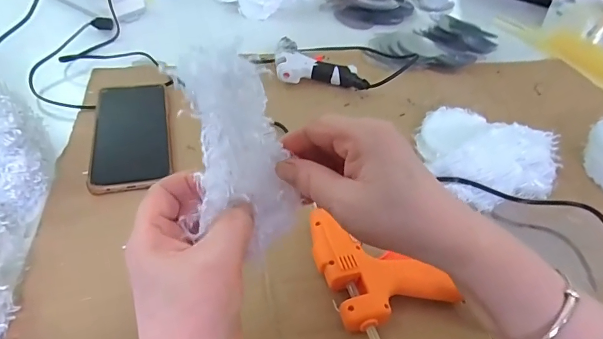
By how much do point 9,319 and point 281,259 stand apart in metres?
0.205

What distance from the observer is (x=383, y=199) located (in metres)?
0.227

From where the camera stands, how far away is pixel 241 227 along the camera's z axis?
22.9cm

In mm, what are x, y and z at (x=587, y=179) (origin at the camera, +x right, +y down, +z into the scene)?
(329, 11, 476)

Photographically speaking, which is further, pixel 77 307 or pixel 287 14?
pixel 287 14

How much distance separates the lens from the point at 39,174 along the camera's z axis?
1.273 ft

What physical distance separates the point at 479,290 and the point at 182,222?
17.8 centimetres

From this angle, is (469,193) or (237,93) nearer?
(237,93)

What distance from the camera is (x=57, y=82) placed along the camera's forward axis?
1.849 feet

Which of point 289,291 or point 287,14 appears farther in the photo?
point 287,14

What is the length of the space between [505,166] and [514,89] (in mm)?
255

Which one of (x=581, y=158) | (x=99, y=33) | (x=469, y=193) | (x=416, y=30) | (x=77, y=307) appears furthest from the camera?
(x=416, y=30)

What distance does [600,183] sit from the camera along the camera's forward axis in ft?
1.538

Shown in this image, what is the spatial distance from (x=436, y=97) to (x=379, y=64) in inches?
4.31

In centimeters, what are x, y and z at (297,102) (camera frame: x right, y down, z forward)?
(-0.6, -9.0, 55.2)

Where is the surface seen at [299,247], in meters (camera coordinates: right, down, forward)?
(-0.002, 0.068, 0.359)

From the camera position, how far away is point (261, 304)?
33.4cm

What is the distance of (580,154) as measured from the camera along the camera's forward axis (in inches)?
19.72

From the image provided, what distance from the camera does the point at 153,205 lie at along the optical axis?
9.36 inches

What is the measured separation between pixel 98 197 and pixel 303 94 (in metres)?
0.289

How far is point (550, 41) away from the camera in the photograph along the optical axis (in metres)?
0.747

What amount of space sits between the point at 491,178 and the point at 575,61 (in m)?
0.431

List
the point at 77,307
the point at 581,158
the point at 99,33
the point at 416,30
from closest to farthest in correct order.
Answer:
the point at 77,307
the point at 581,158
the point at 99,33
the point at 416,30
